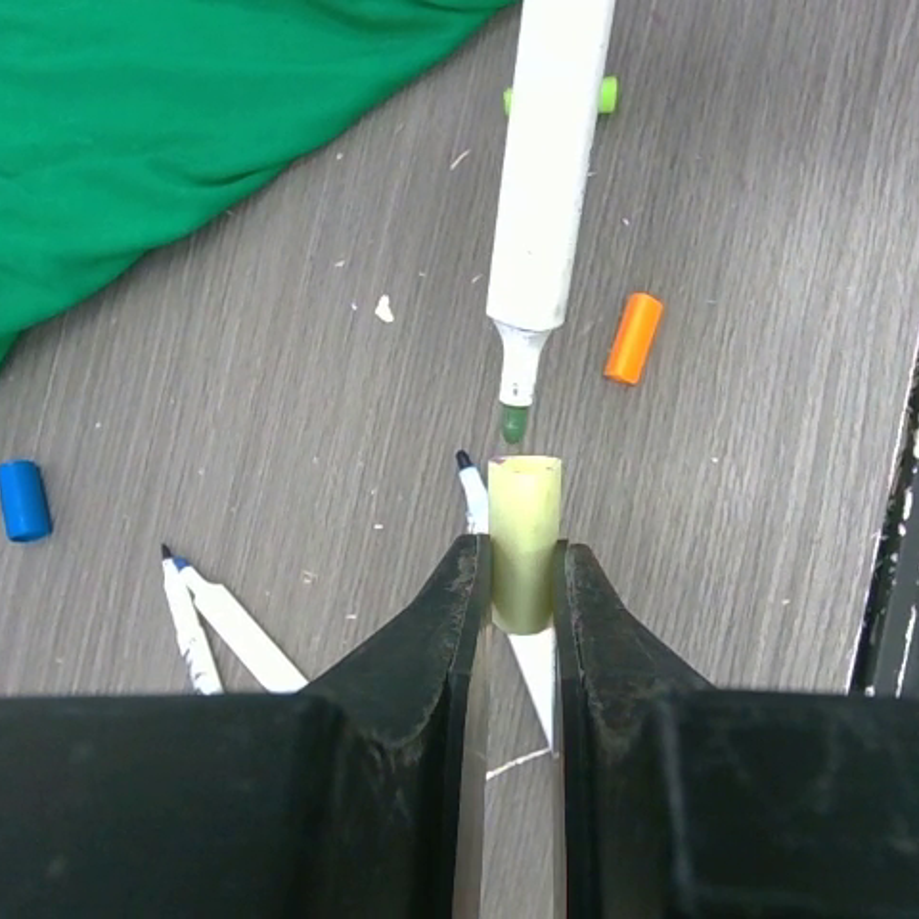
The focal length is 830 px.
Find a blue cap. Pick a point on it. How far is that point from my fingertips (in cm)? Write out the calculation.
Where the fingertips would meet: pixel (512, 564), depth ~ 14.9 cm
Blue cap: pixel (27, 521), depth ~ 32.6 cm
Ahead = object depth - fingertip depth = 32.6 - 14.9 = 17.7 cm
Right of the fingertips ~ -19.5 cm
Down from the fingertips ~ 0.5 cm
Distance = sqrt(ahead**2 + right**2 + down**2) = sqrt(17.7**2 + (-19.5)**2 + 0.5**2) = 26.3 cm
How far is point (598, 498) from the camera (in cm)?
29.2
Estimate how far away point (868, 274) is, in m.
0.28
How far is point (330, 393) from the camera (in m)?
0.32
